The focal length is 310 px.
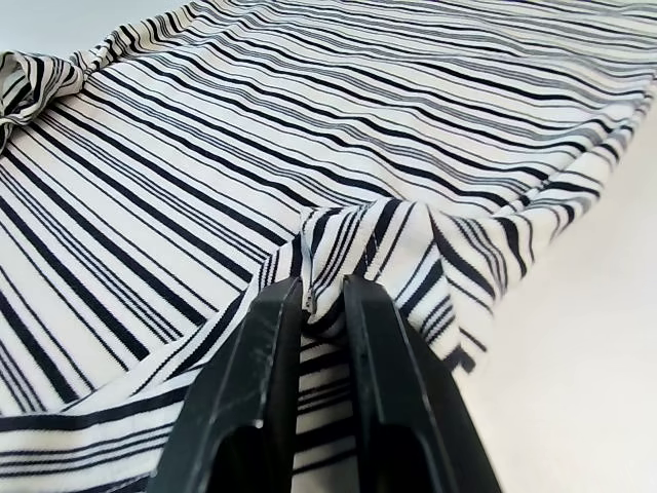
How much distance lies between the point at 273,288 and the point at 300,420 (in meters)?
0.036

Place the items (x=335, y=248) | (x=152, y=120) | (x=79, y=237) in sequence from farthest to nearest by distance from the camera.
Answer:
(x=152, y=120) → (x=79, y=237) → (x=335, y=248)

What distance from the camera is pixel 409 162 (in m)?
0.142

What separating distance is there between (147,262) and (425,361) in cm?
11.5

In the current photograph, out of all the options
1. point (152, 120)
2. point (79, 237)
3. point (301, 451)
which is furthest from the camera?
point (152, 120)

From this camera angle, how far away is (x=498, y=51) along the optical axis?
187mm

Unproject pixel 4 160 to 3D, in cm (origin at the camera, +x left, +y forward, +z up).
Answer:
(19.1, 18.1, 6.2)

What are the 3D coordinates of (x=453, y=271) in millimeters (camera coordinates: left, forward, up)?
(-38, 93, -2)

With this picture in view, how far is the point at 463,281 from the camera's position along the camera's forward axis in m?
0.092

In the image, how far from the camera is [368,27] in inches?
9.40

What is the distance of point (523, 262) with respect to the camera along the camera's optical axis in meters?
0.102

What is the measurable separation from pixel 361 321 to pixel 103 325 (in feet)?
0.325

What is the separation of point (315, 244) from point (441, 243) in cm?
4.1

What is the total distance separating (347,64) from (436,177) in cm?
12.5

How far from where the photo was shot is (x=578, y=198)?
114mm

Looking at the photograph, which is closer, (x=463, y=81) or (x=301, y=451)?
(x=301, y=451)

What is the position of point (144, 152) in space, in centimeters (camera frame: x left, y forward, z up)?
(10.1, 17.2, 6.2)

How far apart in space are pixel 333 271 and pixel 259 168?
0.251 feet

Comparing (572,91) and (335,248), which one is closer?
(335,248)

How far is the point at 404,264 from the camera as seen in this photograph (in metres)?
0.097

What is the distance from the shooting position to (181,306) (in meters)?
0.113

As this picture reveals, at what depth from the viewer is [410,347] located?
0.210 feet
